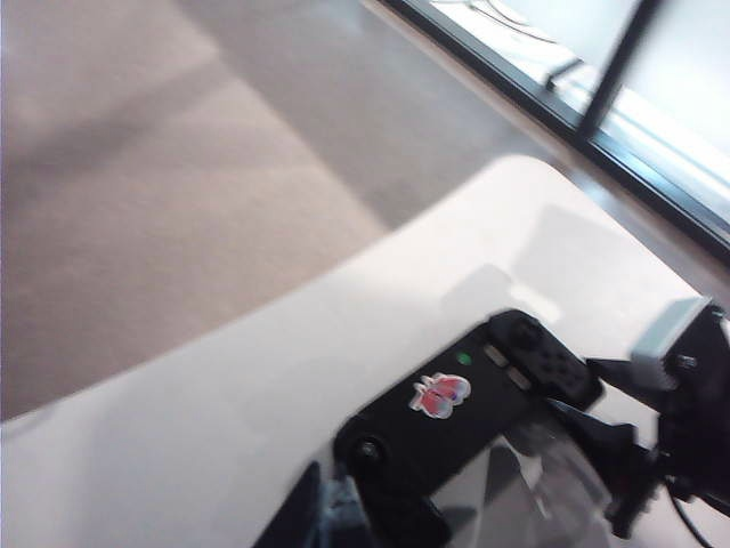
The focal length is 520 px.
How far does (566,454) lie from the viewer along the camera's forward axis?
1.399ft

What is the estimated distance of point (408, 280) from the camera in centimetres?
50.5

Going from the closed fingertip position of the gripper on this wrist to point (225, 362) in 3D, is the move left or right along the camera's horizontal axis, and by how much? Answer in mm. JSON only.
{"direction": "left", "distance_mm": 117}

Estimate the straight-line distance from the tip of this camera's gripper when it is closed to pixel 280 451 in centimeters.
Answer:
33.2

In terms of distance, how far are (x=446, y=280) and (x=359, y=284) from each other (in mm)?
86

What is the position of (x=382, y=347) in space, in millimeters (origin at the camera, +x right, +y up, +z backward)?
(7, -65, -462)

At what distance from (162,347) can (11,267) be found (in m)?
0.441

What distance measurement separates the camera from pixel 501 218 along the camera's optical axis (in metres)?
0.560

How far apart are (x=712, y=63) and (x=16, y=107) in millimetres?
1887

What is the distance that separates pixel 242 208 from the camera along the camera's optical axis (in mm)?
1416

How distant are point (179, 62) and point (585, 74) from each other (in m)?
1.334

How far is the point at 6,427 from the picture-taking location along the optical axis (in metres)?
0.393

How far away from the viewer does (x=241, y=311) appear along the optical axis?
1241mm

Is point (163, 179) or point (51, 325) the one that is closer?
point (51, 325)

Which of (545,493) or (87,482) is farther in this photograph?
(545,493)

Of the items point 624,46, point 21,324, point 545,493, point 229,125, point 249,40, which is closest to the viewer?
point 545,493

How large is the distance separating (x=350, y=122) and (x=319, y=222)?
0.422 metres

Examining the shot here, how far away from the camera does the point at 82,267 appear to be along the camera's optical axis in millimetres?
1269

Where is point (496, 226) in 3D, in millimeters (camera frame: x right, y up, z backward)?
(130, 52, -553)

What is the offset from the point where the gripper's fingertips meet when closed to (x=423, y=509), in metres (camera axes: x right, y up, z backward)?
(0.043, -0.122, -0.260)

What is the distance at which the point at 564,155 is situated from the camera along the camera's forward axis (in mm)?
1657

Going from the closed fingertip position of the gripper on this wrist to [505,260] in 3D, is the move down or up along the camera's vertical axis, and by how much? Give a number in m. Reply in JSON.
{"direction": "up", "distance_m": 0.053}

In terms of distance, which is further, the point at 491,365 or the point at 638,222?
the point at 638,222

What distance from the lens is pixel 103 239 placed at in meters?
1.321

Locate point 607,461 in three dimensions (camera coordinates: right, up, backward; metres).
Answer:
(0.159, -0.128, -0.357)

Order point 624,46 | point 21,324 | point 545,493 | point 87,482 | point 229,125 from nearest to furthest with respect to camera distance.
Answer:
point 87,482 → point 545,493 → point 21,324 → point 624,46 → point 229,125

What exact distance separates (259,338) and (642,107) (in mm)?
1415
